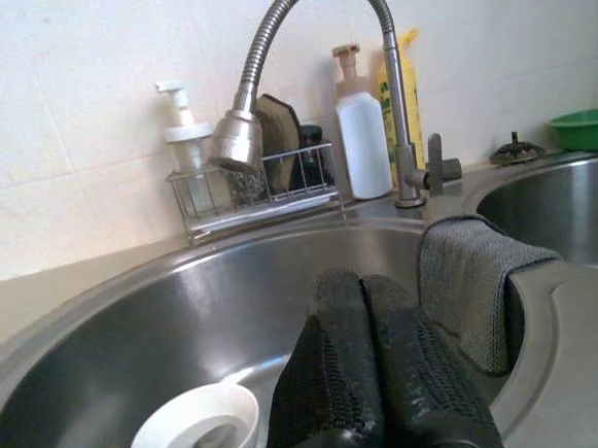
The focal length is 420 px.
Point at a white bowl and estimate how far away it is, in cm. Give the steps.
Location: (195, 435)
Opposite edges: (134, 437), (257, 437)
Apparent size = 257 - 134 = 123 px
Real size ≈ 10.7 cm
Depth = focal length × real size / apparent size = 420 × 10.7 / 123 = 36.5 cm
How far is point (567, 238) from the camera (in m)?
0.549
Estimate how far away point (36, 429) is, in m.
0.275
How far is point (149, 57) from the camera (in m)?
0.478
